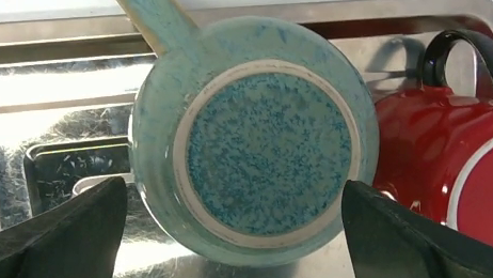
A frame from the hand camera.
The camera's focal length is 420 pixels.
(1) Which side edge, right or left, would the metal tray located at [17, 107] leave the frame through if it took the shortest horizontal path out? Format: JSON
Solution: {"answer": "left"}
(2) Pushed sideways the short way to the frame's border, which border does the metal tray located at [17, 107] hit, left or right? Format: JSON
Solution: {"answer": "left"}
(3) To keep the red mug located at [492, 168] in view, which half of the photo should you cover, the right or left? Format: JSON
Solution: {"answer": "left"}
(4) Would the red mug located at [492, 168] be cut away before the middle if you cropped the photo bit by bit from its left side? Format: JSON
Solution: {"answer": "no"}
